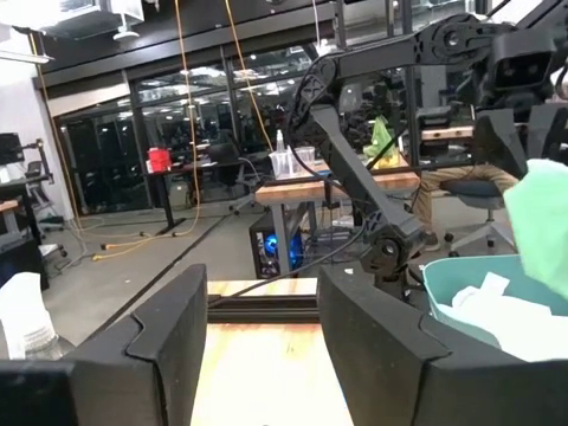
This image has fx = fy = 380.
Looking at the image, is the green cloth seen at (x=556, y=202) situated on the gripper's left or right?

right

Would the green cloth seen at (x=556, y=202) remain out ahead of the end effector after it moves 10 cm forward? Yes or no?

yes

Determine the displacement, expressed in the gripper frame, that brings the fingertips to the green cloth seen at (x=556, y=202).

25.4 cm right, 3.9 cm down, 19.8 cm forward

